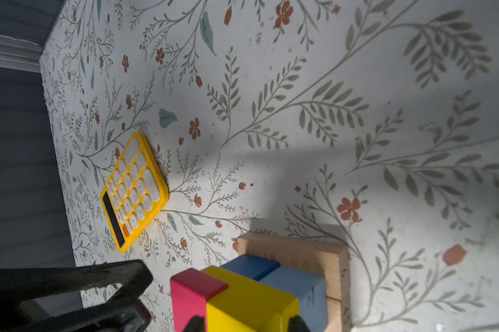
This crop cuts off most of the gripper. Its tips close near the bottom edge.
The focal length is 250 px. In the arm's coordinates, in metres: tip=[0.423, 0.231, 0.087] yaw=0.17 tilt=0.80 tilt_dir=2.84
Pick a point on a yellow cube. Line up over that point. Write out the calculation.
Yellow cube: at (246, 328)
Spot straight below the gripper: (254, 321)
Error right in the picture ≈ 0.001 m
Error up in the picture ≈ 0.001 m
Picture right, in the arm's axes = (cos(yaw), sin(yaw)) = (cos(0.17), sin(0.17)) = (0.986, 0.169)
Picture up, in the arm's axes = (-sin(yaw), cos(yaw)) = (-0.169, 0.986)
Move = error right · picture right + error up · picture up = 0.001 · (0.986, 0.169) + 0.001 · (-0.169, 0.986) = (0.001, 0.001) m
Goal = tip + move = (0.423, 0.231) + (0.001, 0.001) = (0.424, 0.232) m
Distance to move = √(0.001² + 0.001²) = 0.001 m
Lined up before moving (within 0.02 m)? 0.001 < 0.02, so yes
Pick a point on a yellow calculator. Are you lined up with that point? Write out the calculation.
Yellow calculator: at (135, 192)
Spot straight below the gripper: (254, 321)
Error right in the picture ≈ -0.222 m
Error up in the picture ≈ 0.022 m
Picture right, in the arm's axes = (cos(yaw), sin(yaw)) = (cos(0.17), sin(0.17)) = (0.986, 0.169)
Picture up, in the arm's axes = (-sin(yaw), cos(yaw)) = (-0.169, 0.986)
Move = error right · picture right + error up · picture up = -0.222 · (0.986, 0.169) + 0.022 · (-0.169, 0.986) = (-0.223, -0.016) m
Goal = tip + move = (0.423, 0.231) + (-0.223, -0.016) = (0.200, 0.215) m
Distance to move = √((-0.223)² + (-0.016)²) = 0.224 m
Lined up (within 0.02 m)? 0.224 ≥ 0.02, so no
